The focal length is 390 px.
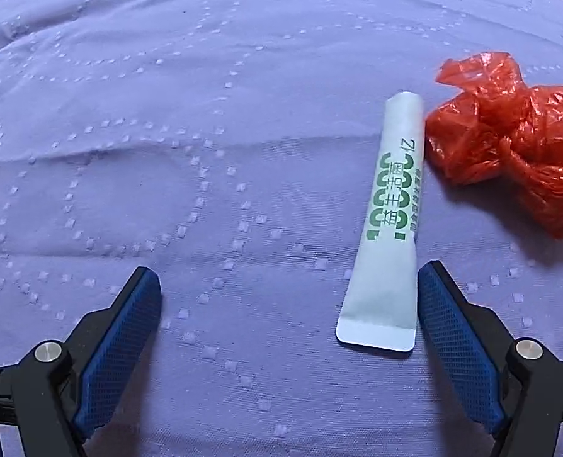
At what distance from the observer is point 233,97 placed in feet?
0.526

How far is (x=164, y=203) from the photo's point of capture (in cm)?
13.6

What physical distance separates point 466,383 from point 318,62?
15.2 centimetres

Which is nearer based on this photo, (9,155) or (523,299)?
(523,299)

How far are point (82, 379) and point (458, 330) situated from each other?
0.088m

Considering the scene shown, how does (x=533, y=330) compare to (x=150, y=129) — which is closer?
(x=533, y=330)

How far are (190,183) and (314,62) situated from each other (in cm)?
8.7

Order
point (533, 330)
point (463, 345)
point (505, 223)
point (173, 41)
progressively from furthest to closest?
1. point (173, 41)
2. point (505, 223)
3. point (533, 330)
4. point (463, 345)

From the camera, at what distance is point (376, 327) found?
0.367 feet

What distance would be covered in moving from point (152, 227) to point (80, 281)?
3.3 cm

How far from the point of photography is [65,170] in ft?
0.466

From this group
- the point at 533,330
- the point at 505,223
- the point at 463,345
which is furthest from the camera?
the point at 505,223

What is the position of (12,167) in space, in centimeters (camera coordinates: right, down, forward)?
(-12.2, -2.3, 14.2)

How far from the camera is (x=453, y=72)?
0.133 m

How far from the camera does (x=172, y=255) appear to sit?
126 mm

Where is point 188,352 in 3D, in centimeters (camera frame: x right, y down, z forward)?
(-2.8, 3.8, 11.1)

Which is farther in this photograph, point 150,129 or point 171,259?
point 150,129

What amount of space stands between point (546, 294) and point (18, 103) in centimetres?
25.6

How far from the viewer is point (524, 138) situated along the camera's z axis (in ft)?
0.358

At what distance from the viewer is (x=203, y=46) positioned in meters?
0.179

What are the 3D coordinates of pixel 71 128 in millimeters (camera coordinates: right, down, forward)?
(-96, -43, 153)

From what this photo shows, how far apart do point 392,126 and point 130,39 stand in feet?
0.490

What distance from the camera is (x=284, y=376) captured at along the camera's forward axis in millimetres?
108
